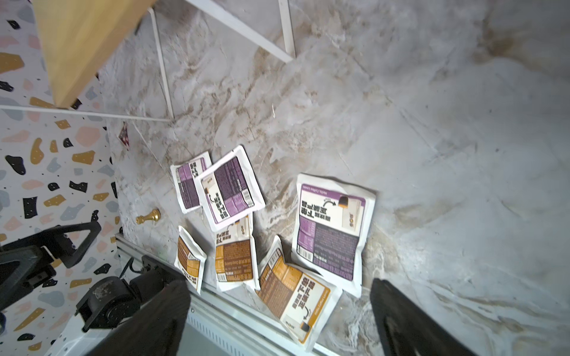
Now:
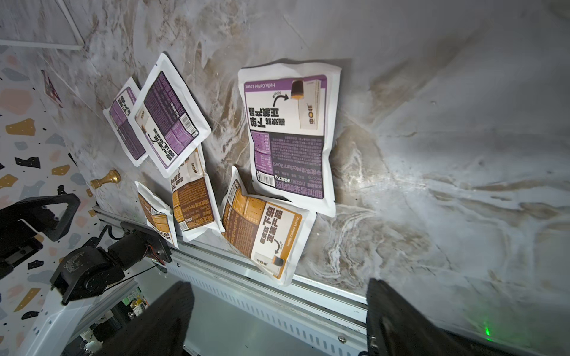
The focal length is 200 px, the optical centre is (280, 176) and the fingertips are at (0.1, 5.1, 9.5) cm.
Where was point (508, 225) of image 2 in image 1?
[492, 331]
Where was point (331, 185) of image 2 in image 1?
[360, 273]
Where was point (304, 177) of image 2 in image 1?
[339, 262]
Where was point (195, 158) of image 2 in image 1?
[245, 222]
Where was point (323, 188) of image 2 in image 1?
[353, 273]
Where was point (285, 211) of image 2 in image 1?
[317, 283]
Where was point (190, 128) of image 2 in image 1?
[248, 200]
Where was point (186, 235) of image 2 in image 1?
[220, 285]
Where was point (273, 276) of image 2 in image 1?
[297, 340]
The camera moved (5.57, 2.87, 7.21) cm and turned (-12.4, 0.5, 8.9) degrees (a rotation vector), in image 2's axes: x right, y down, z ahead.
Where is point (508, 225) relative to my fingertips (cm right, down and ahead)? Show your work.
Same point in image 1: (492, 331)
Lens distortion: small
Corrected for the turn = (492, 331) rotated by (12.4, -0.5, -8.9) degrees = (481, 241)
Disparity in x = 481 - 508 = -27 px
Pixels from centre = 481 - 280 = 201 px
Depth = (focal length · move right - pixels from centre · move ahead) / disparity = (200 · 5.57 - 201 · 7.21) / (-27) = (1114 - 1449.21) / (-27) = -335.21 / (-27) = 12.4 cm
Right of the camera ≈ 14.2 cm
Down from the camera ≈ 2.9 cm
Offset = (right, down, depth) - fingertips = (14.2, 2.9, 12.4) - (0.1, 5.1, 9.5) = (14.1, -2.2, 2.9) cm
Between the fingers? no
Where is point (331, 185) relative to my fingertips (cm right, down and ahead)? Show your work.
Same point in image 1: (360, 273)
Lens distortion: small
Corrected for the turn = (360, 273) rotated by (12.4, -0.5, -8.9) degrees = (362, 212)
Disparity in x = 362 - 331 = 31 px
Pixels from centre = 362 - 280 = 82 px
Depth = (focal length · move right - pixels from centre · move ahead) / disparity = (200 · 5.57 - 82 · 7.21) / 31 = (1114 - 591.22) / 31 = 522.78 / 31 = 16.9 cm
Right of the camera = (x - centre x) · depth / focal length = (331 - 280) · 16.9 / 200 = 4.3 cm
Down from the camera = (y - centre y) · depth / focal length = (185 - 176) · 16.9 / 200 = 0.8 cm
Offset = (right, down, depth) - fingertips = (4.3, 0.8, 16.9) - (0.1, 5.1, 9.5) = (4.2, -4.3, 7.4) cm
Between the fingers? no
